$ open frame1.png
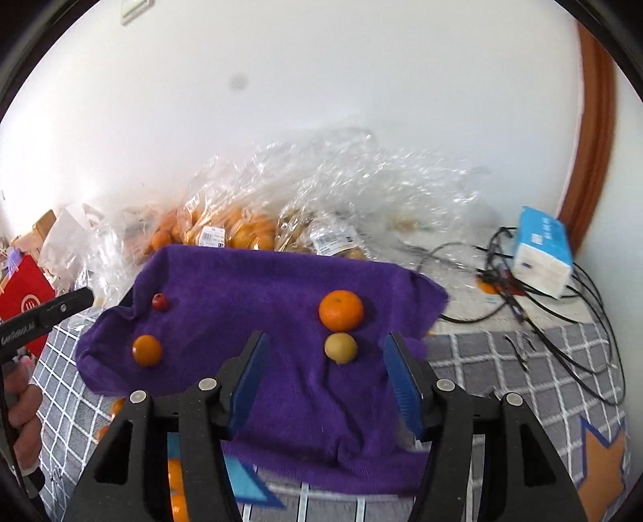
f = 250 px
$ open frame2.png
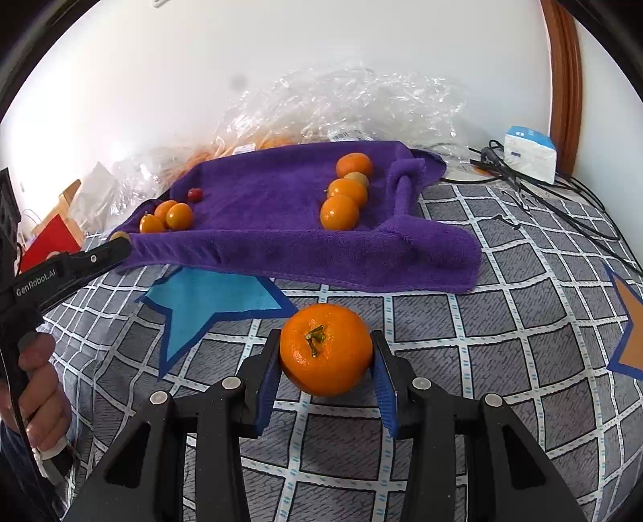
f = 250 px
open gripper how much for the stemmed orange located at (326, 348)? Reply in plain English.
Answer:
Around 0.038 m across.
